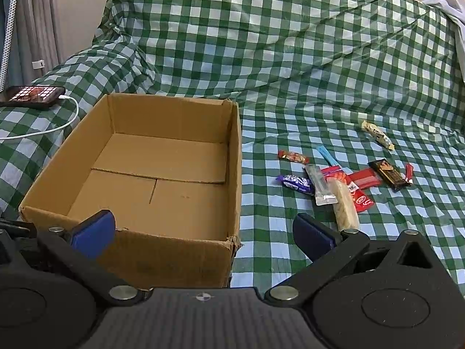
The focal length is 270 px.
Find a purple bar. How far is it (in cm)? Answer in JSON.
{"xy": [298, 184], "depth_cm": 51.2}
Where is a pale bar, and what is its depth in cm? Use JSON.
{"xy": [378, 134], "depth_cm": 64.6}
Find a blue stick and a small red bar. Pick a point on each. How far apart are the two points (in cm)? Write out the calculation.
Blue stick: pixel (327, 156), depth ≈ 60.1 cm
Small red bar: pixel (292, 156), depth ≈ 60.1 cm
Gap in the image plane ≈ 9.0 cm
Depth gap = 60.1 - 60.1 = 0.0 cm
Distance = sqrt(gap in the image plane^2 + depth gap^2) = sqrt(9.0^2 + 0.0^2) = 9.0 cm
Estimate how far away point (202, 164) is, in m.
0.533
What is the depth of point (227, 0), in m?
0.723
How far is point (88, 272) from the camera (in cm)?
6.4
